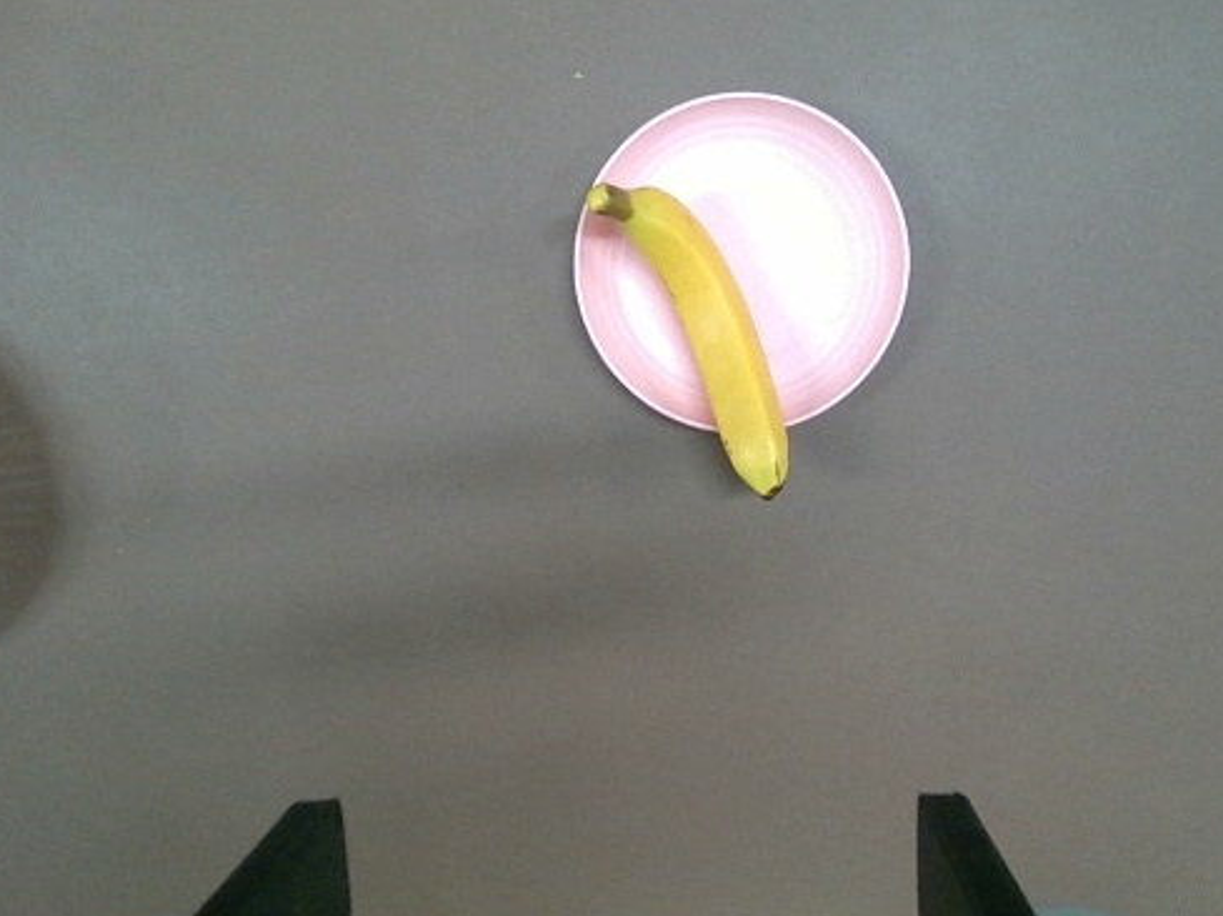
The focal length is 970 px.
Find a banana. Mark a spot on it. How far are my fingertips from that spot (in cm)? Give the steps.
Where the fingertips would meet: at (632, 812), depth ~ 16.4 cm
Banana: at (709, 304), depth ~ 54.6 cm
Ahead = object depth - fingertip depth = 54.6 - 16.4 = 38.2 cm
Right of the fingertips ~ 1.8 cm
Down from the fingertips ~ -14.7 cm
Straight-line distance = sqrt(ahead**2 + right**2 + down**2) = sqrt(38.2**2 + 1.8**2 + (-14.7)**2) = 41.0 cm
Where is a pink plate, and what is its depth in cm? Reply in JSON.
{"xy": [799, 203], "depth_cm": 57.7}
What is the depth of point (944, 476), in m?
0.614
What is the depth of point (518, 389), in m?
0.609
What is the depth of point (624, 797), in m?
0.660
